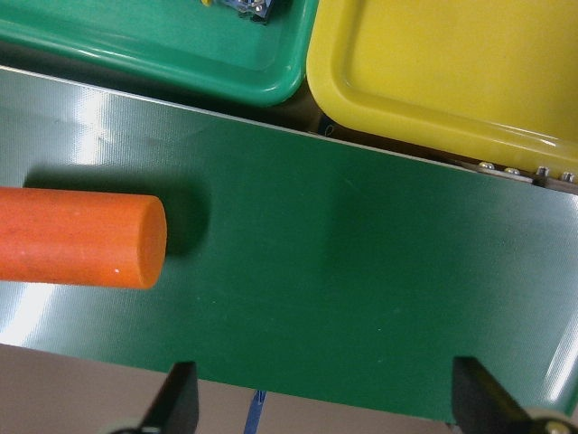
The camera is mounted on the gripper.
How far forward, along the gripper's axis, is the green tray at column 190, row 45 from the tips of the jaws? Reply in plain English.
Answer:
The fingertips would draw even with the green tray at column 190, row 45 after a forward move of 12 cm.
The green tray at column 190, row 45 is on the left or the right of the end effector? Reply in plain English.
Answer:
Horizontally, the green tray at column 190, row 45 is offset from the gripper to the left.
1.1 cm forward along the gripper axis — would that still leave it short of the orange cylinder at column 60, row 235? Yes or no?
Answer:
yes
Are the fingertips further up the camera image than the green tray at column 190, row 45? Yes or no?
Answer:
No.
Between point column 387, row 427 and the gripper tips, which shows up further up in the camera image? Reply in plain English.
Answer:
In the camera image, the gripper tips appear further up.
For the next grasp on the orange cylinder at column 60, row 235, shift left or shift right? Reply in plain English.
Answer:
Compared with the jaws, the orange cylinder at column 60, row 235 is off to the left.
